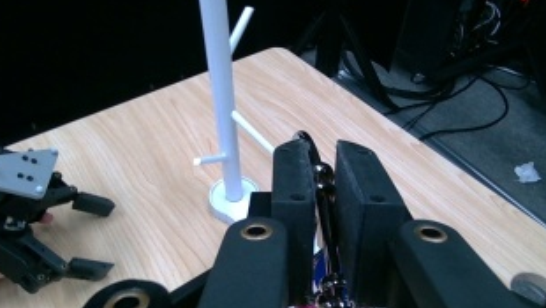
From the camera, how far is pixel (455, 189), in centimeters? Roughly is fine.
Roughly 46 centimeters from the viewpoint.
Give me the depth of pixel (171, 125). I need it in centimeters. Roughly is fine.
The camera is 56 centimeters from pixel (171, 125).
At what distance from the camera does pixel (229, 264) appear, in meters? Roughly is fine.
It's roughly 0.06 meters from the lens.
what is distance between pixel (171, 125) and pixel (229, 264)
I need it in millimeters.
approx 518 millimeters
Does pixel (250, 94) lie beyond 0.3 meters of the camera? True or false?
true
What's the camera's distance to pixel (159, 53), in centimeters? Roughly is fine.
Estimated at 115 centimeters.
